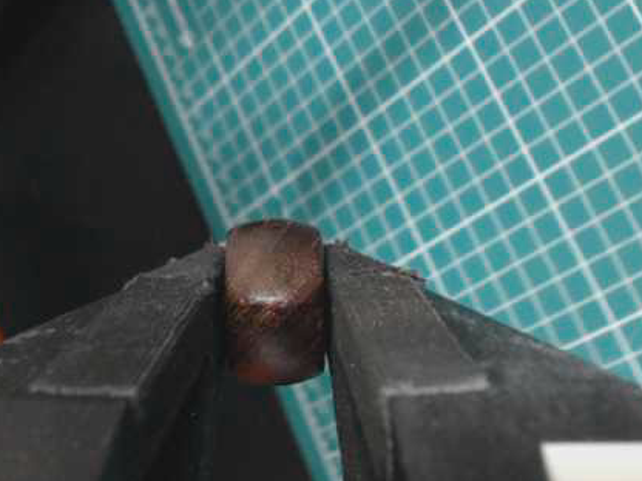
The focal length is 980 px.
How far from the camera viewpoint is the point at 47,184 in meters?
0.47

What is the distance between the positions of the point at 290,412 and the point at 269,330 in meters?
0.24

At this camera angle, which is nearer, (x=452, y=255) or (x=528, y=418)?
(x=528, y=418)

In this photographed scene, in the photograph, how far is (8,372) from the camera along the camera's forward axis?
97 mm

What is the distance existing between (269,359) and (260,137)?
0.819 feet

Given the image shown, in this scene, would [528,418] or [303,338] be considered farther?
[303,338]

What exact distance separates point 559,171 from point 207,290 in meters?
0.19

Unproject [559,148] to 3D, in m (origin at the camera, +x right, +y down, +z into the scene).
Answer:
(0.072, -0.028, 0.297)

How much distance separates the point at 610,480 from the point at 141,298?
0.07 meters

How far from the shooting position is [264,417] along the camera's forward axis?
1.274 feet

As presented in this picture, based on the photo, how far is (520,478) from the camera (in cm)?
7.2

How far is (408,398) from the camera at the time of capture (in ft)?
0.27

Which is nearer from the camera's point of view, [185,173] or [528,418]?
[528,418]

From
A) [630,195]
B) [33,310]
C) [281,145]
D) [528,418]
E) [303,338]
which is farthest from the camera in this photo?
[33,310]

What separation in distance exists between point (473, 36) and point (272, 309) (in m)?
0.20

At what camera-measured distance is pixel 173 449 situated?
12.1 cm

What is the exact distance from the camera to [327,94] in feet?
1.16

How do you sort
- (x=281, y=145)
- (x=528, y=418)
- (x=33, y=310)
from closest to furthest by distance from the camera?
1. (x=528, y=418)
2. (x=281, y=145)
3. (x=33, y=310)

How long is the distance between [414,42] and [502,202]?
62 mm

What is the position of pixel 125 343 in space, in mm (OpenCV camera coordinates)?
(-21, 11, 104)

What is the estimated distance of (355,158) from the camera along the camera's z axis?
1.143ft

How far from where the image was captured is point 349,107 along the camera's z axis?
347 mm

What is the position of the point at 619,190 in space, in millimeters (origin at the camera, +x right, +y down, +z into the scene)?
(87, -15, 287)
